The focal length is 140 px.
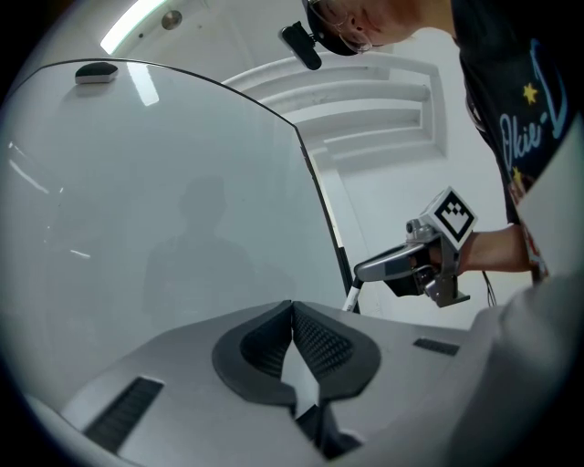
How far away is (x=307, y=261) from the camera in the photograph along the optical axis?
28.3cm

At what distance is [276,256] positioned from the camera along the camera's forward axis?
0.770 ft

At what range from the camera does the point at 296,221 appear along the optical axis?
0.997 feet

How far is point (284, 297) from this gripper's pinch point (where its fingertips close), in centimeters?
11.9

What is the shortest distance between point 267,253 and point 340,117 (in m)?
1.110

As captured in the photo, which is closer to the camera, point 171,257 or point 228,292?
point 171,257

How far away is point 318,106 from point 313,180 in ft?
2.373

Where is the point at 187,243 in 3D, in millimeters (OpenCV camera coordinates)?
(-129, 14, 148)

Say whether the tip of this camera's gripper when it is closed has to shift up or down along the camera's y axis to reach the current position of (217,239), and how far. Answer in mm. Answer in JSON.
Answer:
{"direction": "up", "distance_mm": 44}

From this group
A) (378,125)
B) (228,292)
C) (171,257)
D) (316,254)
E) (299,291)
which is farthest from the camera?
(378,125)

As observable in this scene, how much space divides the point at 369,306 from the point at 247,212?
0.671 meters

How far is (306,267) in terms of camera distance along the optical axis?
0.898 feet

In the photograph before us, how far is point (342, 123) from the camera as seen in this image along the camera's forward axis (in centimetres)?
83.5

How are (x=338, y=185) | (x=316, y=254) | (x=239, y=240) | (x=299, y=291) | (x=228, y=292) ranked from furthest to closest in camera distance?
(x=338, y=185), (x=316, y=254), (x=299, y=291), (x=239, y=240), (x=228, y=292)

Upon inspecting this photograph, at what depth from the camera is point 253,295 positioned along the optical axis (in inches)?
7.19

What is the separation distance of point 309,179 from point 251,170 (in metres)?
0.221

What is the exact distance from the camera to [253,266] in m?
0.199

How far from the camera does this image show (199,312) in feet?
0.426

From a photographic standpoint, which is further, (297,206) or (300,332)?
(297,206)

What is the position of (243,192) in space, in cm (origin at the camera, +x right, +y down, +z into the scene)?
(-8.5, -7.1, 23.4)

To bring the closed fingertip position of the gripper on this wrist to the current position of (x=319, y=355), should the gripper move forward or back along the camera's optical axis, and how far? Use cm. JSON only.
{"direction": "back", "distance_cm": 3.9}

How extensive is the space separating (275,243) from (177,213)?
0.158 metres

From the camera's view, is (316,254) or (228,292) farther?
(316,254)

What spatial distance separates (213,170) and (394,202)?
0.868 meters

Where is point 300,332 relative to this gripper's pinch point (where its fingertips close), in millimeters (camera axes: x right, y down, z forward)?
(-1, 22, -19)

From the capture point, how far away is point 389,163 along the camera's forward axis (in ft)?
2.414

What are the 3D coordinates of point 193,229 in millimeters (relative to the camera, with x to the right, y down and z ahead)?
(-127, -4, 159)
